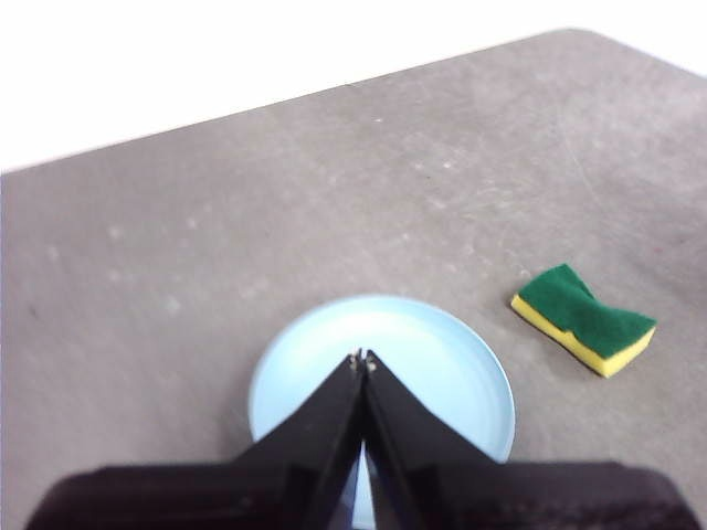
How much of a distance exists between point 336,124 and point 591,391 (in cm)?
52.1

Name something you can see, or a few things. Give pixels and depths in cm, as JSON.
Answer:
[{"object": "plate", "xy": [443, 375], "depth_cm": 42.8}, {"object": "cloth", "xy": [584, 317], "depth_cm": 44.3}]

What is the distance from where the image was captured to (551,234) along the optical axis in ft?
1.90

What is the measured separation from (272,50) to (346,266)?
0.41 m

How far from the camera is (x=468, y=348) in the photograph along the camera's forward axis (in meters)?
0.44

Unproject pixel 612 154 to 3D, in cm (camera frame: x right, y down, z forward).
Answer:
(35.1, -15.7, 70.8)

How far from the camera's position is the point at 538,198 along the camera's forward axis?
2.071 ft

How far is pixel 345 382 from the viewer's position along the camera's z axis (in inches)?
4.25

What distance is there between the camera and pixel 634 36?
1045mm

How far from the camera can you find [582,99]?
0.83m

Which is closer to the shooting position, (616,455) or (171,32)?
(616,455)

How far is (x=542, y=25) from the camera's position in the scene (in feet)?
3.41

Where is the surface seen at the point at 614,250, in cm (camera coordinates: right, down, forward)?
(28.1, -1.7, 56.2)

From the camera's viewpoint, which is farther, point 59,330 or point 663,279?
point 663,279

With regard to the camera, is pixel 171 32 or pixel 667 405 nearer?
pixel 667 405

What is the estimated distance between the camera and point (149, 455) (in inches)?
14.99

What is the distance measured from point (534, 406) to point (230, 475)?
0.41m

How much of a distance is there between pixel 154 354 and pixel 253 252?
15.3 cm
